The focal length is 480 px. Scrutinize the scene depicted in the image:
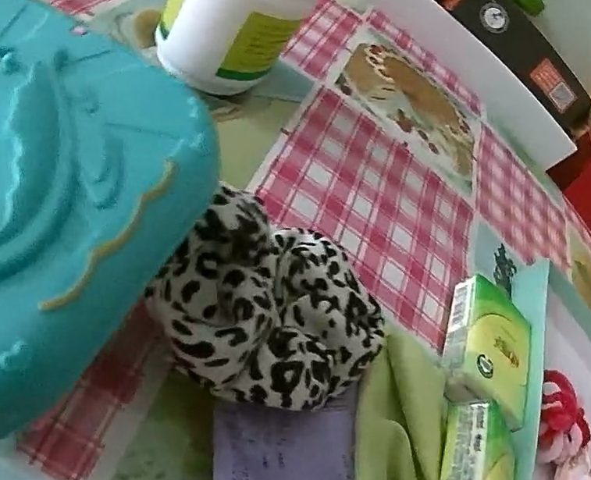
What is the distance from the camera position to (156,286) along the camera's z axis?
0.353 ft

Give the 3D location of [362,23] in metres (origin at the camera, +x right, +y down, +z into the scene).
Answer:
(0.058, -0.175, 0.355)

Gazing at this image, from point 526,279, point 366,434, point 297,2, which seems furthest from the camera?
point 526,279

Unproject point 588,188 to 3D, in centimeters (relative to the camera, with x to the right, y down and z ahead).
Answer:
(35.7, -8.6, 50.8)

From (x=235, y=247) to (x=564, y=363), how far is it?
0.277m

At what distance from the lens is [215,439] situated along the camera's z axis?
12.9 cm

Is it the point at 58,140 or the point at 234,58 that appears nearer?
the point at 58,140

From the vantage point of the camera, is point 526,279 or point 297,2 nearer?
point 297,2

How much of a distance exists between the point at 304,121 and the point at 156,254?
0.192m

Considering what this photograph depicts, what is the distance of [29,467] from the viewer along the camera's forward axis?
4.25 inches

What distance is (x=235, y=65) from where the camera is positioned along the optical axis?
208 millimetres

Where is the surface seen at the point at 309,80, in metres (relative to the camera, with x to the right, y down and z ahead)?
(0.011, -0.095, 0.274)

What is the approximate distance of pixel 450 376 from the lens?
0.644 feet

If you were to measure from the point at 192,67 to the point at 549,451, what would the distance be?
0.841 ft

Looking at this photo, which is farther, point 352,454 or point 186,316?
point 352,454

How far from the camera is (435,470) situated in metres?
0.158

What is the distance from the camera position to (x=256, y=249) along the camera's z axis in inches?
4.63

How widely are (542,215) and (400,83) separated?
0.163 meters

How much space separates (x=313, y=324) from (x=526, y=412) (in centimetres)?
13.0

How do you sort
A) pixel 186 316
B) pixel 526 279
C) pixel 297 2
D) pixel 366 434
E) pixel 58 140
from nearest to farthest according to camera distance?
pixel 58 140, pixel 186 316, pixel 366 434, pixel 297 2, pixel 526 279

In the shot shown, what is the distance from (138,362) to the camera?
14.1 cm

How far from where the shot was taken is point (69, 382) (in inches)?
2.30
